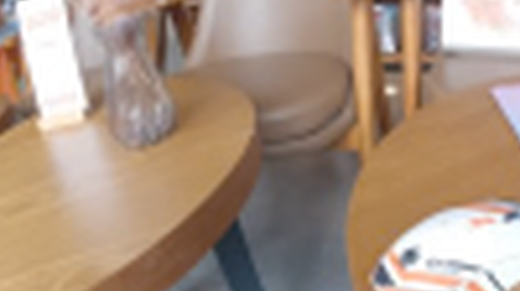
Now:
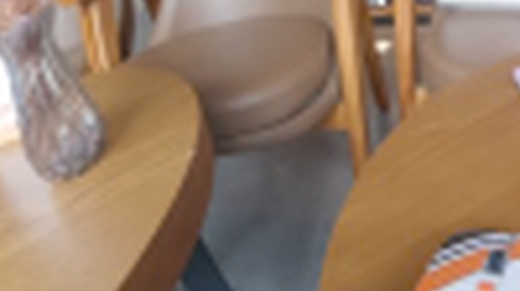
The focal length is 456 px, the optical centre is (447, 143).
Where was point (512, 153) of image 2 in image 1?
[484, 137]
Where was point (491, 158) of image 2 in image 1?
[469, 139]
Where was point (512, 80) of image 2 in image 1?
[489, 94]
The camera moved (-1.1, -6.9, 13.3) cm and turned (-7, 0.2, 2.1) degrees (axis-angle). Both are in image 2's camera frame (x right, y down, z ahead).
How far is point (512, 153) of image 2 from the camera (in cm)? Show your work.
Match in image 1: (484, 137)
Lens distortion: small
With the camera's turn undone = (484, 137) rotated by (7, -0.2, -2.1) degrees = (481, 80)
Parallax in y = 80 - 153 = -73 px
Pixels from centre = 80 - 143 = -63 px
Depth = (focal length · move down - pixels from centre · move ahead) / parallax = (456 · (-6.9) - (-63) · 13.3) / (-73) = (-3146.4 - (-837.9)) / (-73) = -2308.5 / (-73) = 31.6 cm
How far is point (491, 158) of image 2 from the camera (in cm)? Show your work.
Match in image 1: (469, 139)
Lens distortion: small
With the camera's turn undone = (469, 139) rotated by (7, -0.2, -2.1) degrees = (466, 82)
Parallax in y = 82 - 158 = -76 px
Pixels from centre = 82 - 143 = -61 px
Depth = (focal length · move down - pixels from centre · move ahead) / parallax = (456 · (-6.9) - (-61) · 13.3) / (-76) = (-3146.4 - (-811.3)) / (-76) = -2335.1 / (-76) = 30.7 cm
